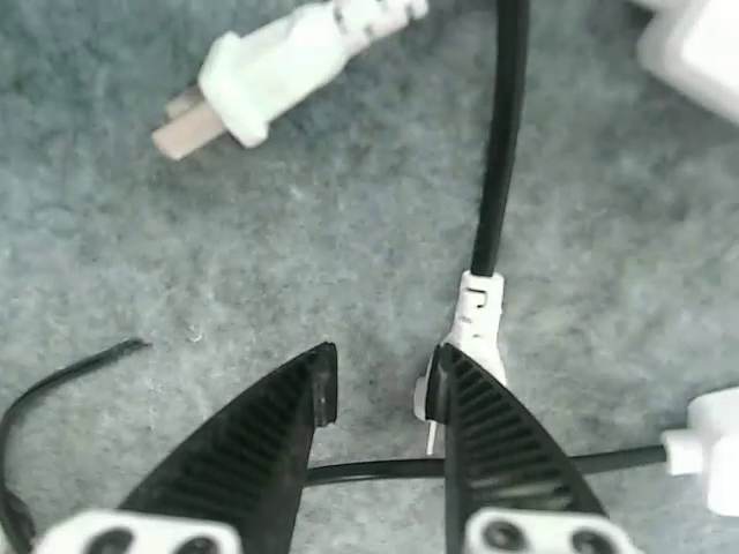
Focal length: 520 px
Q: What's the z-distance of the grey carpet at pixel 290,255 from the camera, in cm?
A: Its depth is about 12.9 centimetres.
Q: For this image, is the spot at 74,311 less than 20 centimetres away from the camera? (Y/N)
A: Y
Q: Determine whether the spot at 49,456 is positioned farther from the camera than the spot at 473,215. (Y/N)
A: Y
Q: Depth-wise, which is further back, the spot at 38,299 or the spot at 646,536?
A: The spot at 646,536 is more distant.
